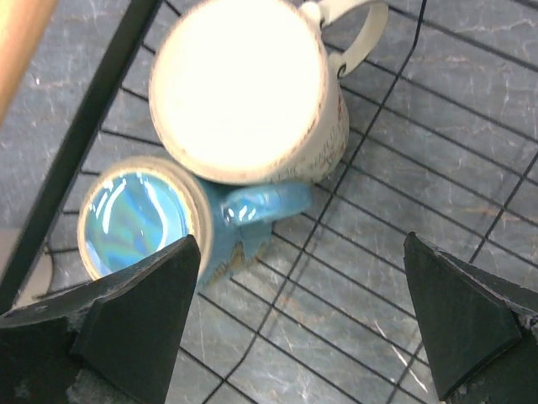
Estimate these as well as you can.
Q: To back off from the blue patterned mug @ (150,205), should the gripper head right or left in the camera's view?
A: right
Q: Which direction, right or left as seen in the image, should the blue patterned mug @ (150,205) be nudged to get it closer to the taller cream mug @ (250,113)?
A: right
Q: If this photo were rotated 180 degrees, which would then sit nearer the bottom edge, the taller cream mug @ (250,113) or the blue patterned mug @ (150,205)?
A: the taller cream mug
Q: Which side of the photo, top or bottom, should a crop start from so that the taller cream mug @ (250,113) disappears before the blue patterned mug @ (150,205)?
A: top
